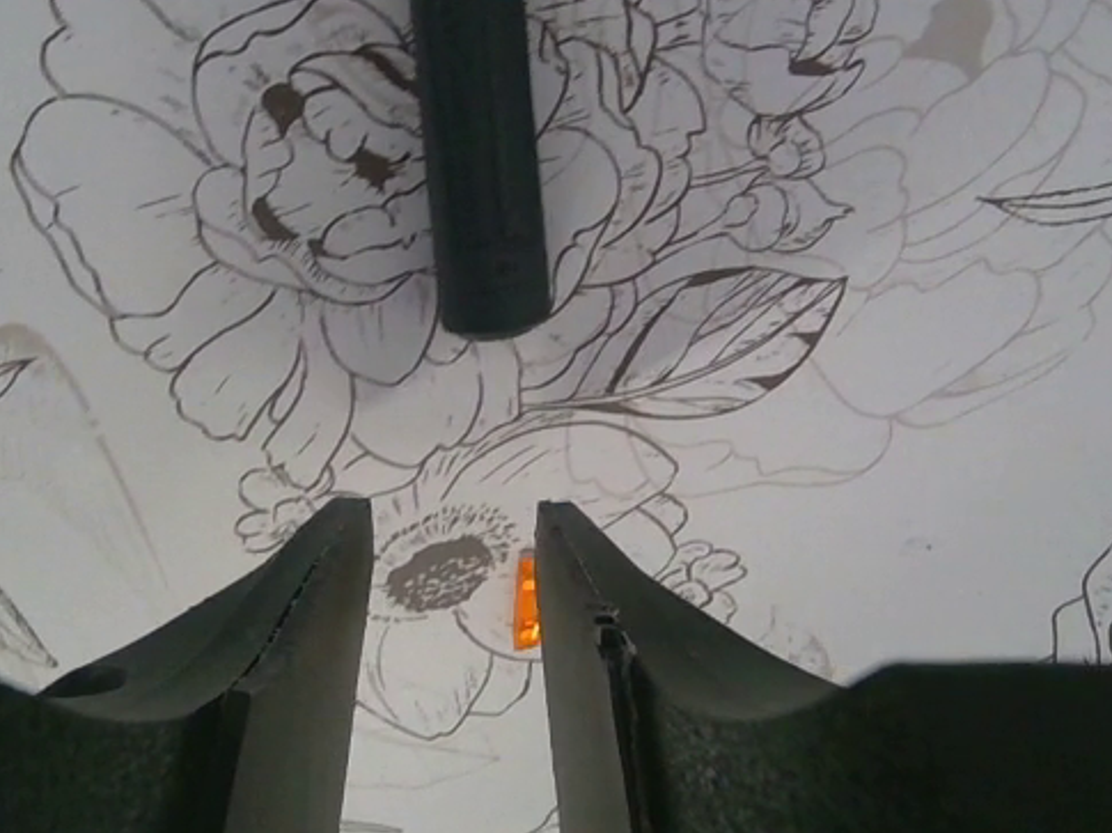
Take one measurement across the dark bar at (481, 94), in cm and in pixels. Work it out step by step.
Real size: about 1.7 cm
Opposite edges: (419, 101), (531, 90)
Size in pixels = sqrt((531 - 419)^2 + (101 - 90)^2) = 113 px
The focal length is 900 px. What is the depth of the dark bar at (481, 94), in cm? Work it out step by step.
Distance from the camera = focal length * real size / size in pixels = 900 * 1.7 / 113 = 13.5 cm
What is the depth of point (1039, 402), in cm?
16.0
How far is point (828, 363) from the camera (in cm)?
15.8
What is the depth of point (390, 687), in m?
0.193
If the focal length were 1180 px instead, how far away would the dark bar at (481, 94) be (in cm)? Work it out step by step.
Distance from the camera = focal length * real size / size in pixels = 1180 * 1.7 / 113 = 17.8 cm
